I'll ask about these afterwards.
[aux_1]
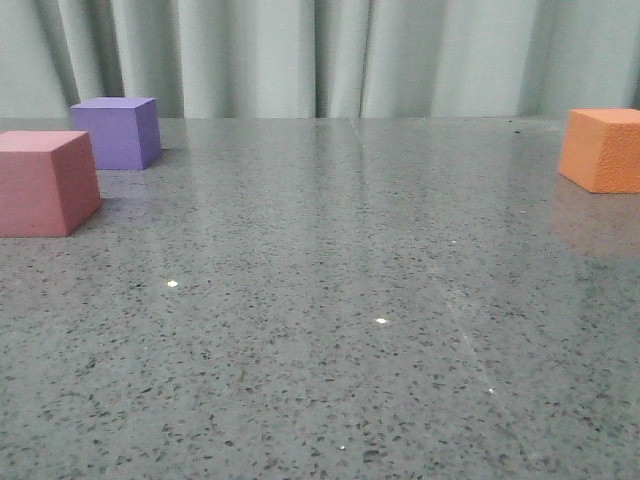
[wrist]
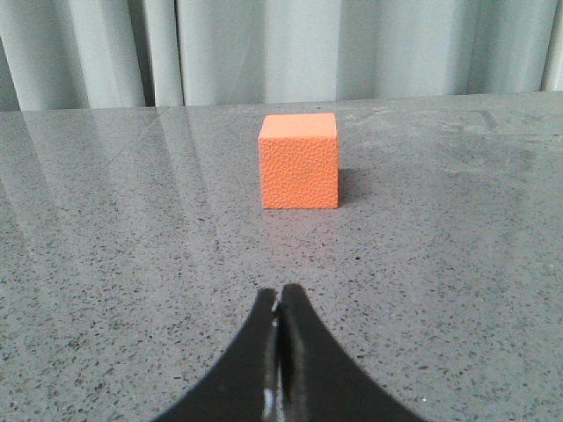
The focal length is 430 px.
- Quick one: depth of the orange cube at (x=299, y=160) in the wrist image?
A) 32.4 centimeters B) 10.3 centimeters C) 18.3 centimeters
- A
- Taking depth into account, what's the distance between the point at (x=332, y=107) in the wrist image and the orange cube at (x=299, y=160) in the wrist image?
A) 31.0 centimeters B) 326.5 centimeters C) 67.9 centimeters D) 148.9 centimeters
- A
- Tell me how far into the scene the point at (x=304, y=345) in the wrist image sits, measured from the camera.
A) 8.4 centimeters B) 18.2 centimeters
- A
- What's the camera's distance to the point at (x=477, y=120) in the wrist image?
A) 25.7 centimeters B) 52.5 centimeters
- B
